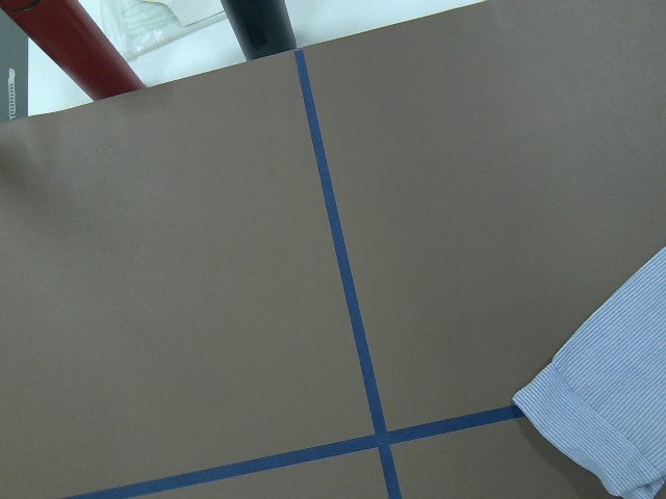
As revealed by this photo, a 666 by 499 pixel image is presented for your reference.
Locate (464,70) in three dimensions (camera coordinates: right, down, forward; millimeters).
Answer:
(132, -183, 487)

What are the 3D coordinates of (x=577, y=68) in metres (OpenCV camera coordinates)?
(0.238, -0.180, 0.472)

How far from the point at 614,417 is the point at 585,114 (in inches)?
10.70

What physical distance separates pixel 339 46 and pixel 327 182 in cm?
15.8

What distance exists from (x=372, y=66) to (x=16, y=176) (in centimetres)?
39.8

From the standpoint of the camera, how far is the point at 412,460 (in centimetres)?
38.9

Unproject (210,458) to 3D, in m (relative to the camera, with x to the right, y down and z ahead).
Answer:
(-0.104, 0.175, 0.409)

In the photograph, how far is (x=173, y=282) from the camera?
18.12 inches

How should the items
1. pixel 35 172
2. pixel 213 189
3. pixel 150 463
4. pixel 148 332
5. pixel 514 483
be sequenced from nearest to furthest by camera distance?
pixel 514 483 → pixel 150 463 → pixel 148 332 → pixel 213 189 → pixel 35 172

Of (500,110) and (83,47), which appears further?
(83,47)

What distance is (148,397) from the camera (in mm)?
431

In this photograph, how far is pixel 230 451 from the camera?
409 millimetres

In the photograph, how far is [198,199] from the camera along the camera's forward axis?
48.3 centimetres

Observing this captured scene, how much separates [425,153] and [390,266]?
0.118m

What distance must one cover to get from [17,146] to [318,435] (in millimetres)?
449

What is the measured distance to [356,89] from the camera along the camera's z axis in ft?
1.628

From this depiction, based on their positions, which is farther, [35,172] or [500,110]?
[35,172]

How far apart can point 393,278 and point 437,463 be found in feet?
0.511

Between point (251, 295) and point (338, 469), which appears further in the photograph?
point (251, 295)

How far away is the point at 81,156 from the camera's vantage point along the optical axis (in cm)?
51.6

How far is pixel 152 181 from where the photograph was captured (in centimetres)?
49.6

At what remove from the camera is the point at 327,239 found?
1.486 ft

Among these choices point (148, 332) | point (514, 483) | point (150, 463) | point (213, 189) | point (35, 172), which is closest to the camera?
point (514, 483)
